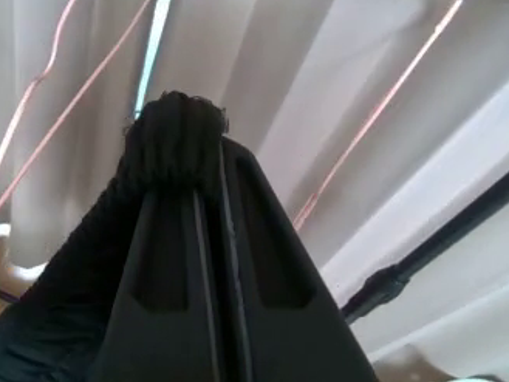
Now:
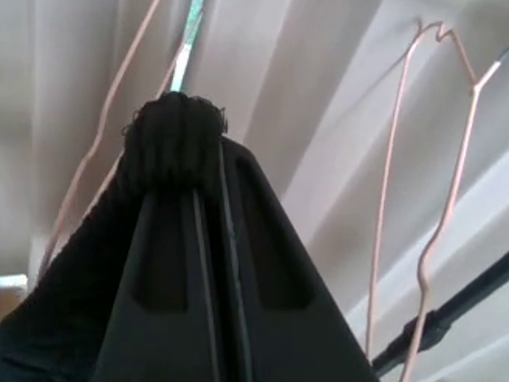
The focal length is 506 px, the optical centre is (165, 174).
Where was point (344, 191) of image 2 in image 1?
[322, 148]
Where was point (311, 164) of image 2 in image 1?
[289, 117]
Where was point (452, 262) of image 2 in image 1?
[426, 226]
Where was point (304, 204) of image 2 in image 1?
[283, 157]
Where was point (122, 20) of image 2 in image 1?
out of view
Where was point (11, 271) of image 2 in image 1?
out of view
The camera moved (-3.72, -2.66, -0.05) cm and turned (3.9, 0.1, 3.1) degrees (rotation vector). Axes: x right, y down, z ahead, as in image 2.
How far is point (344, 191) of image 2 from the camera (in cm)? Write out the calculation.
Same point in image 1: (322, 148)
Lens distortion: small
Corrected for the turn = (322, 148) rotated by (-3.9, -0.1, -3.1) degrees = (320, 174)
Disparity in x = 320 - 344 = -24 px
Pixels from centre = 320 - 165 = 155 px
Depth = (focal length · move right - pixels from centre · move ahead) / disparity = (506 · (-3.72) - 155 · (-0.05)) / (-24) = (-1882.32 - (-7.75)) / (-24) = -1874.57 / (-24) = 78.1 cm
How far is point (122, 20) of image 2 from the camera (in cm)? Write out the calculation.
Same point in image 1: out of view, so can't triangulate
Depth by eye ≈ 67.8 cm
